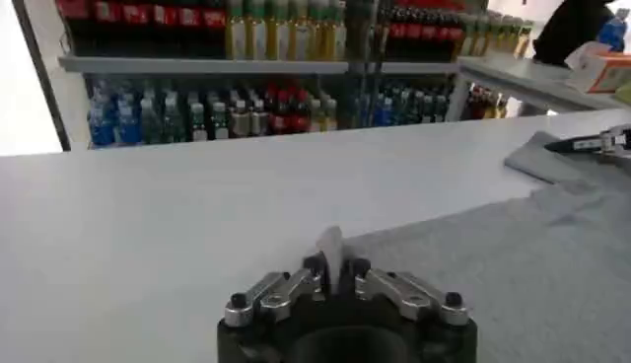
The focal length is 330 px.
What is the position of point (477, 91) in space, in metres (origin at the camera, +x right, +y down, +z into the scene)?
(0.788, -0.461, 1.582)

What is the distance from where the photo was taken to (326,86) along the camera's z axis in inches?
54.48

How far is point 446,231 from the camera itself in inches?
10.86

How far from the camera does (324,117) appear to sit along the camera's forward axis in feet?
4.209

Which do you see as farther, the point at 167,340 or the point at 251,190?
the point at 251,190

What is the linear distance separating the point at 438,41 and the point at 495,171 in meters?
1.159

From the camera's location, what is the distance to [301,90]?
4.004 ft

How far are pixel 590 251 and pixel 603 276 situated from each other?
0.030 m

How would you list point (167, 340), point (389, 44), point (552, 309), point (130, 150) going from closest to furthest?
point (167, 340)
point (552, 309)
point (130, 150)
point (389, 44)

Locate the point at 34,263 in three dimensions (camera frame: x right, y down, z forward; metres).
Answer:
(-0.179, 0.049, 0.204)

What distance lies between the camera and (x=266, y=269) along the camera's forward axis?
0.720 ft

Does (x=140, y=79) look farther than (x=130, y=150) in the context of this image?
Yes

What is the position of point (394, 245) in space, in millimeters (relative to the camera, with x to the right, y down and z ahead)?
(61, 46, 254)

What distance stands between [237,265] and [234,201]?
76 millimetres

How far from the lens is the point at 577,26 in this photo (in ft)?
4.037

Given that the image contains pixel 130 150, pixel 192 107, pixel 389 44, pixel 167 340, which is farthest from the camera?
pixel 389 44

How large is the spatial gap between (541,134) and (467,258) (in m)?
0.369

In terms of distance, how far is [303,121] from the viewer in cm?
123.9

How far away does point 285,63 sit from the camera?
3.618 ft

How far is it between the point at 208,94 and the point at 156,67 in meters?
0.239

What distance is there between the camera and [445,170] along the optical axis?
37.5 cm

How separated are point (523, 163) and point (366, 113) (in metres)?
0.871

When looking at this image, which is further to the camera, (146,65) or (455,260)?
(146,65)
